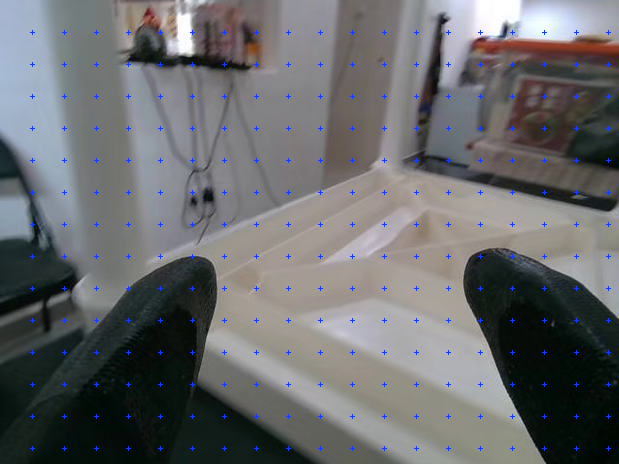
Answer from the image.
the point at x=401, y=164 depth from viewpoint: 612 mm
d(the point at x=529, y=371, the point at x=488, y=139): 1177 mm
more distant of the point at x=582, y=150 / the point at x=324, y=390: the point at x=582, y=150
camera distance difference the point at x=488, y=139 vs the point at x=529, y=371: 1044 mm
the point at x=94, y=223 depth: 210 mm
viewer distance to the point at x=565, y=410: 65 mm
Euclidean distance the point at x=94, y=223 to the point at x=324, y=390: 152 mm
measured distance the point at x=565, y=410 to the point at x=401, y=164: 570 mm
